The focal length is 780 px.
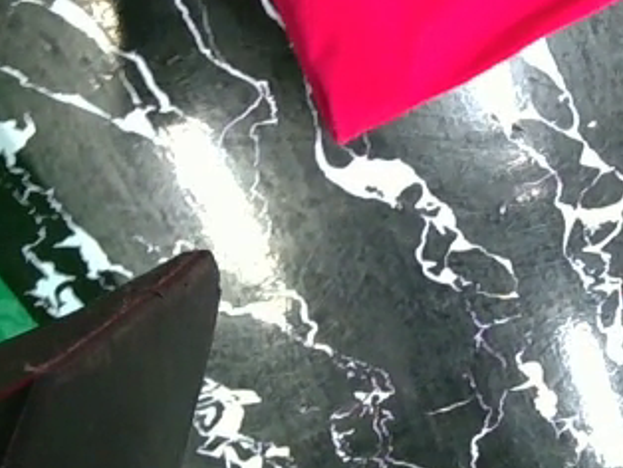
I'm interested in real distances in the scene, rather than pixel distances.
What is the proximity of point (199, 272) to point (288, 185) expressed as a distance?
0.10 meters

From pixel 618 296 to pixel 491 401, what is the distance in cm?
6.0

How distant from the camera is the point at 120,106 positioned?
220 millimetres

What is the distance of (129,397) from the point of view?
0.369 ft

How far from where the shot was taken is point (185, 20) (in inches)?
8.30

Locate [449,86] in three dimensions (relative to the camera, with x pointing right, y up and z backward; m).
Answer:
(0.040, 0.043, -0.219)

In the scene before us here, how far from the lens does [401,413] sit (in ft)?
0.91

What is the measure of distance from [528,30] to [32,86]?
0.447 feet

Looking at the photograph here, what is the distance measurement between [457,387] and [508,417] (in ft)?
0.09

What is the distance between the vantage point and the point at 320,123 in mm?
227

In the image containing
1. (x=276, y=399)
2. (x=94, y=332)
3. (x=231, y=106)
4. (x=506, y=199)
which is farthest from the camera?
(x=276, y=399)

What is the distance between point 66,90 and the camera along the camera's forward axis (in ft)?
0.71

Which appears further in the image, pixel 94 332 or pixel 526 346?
pixel 526 346

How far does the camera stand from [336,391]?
0.885ft

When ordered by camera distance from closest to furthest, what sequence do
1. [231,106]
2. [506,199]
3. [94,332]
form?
[94,332], [231,106], [506,199]

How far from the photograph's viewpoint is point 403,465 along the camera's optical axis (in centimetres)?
28.8

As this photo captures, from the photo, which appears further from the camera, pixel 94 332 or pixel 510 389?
pixel 510 389

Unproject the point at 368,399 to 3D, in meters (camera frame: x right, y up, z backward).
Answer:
(0.020, -0.057, -0.273)

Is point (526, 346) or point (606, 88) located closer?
point (606, 88)

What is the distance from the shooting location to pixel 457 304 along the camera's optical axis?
0.853 feet

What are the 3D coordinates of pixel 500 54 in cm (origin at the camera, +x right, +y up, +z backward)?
(5.4, 5.2, -21.5)

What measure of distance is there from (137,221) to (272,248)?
0.132ft
